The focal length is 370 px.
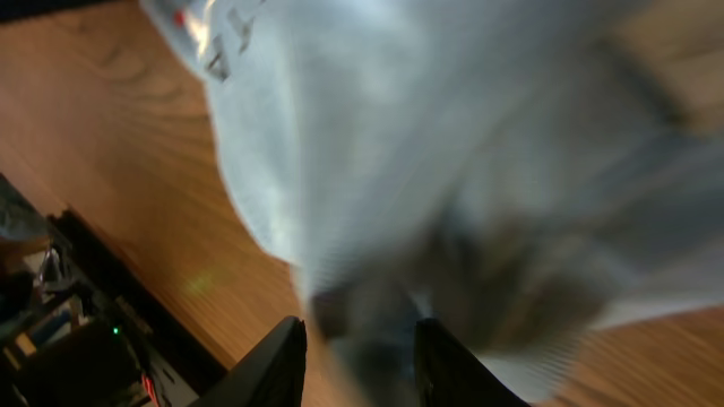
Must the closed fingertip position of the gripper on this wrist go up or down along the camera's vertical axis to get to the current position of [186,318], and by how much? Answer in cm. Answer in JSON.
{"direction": "down", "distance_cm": 6.1}

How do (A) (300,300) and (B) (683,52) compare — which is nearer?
(B) (683,52)

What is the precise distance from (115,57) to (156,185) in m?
0.086

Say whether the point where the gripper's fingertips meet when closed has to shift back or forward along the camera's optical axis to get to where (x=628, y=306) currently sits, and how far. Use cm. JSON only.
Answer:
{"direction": "forward", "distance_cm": 2.1}

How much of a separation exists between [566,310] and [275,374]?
97 millimetres

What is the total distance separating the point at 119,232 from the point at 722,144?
376 mm

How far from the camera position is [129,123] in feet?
0.813

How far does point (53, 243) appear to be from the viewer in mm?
350

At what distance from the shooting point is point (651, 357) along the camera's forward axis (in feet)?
0.397

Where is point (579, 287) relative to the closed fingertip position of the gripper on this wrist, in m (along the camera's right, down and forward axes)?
(0.070, -0.008, 0.020)

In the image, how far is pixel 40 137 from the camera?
34.1cm

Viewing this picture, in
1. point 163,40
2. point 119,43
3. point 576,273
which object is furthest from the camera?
point 119,43

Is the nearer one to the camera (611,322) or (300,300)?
(611,322)

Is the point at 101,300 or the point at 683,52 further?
the point at 101,300

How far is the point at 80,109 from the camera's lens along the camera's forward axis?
279 millimetres

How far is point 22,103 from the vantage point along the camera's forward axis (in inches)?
13.23

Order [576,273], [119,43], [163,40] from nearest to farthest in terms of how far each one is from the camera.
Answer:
[576,273], [163,40], [119,43]

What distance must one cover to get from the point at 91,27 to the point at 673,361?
0.342 meters

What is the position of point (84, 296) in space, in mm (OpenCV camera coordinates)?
(-249, 86, 330)

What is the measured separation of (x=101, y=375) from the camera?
27.7 centimetres

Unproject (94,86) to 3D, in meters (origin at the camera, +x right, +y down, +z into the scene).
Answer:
(-0.187, -0.082, 0.258)

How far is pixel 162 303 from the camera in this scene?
316 millimetres

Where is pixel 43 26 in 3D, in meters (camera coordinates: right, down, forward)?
(-0.232, -0.129, 0.268)

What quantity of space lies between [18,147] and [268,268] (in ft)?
1.172

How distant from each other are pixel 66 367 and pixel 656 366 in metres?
0.347

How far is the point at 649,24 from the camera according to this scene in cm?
9.2

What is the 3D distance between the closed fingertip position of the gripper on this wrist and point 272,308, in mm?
148
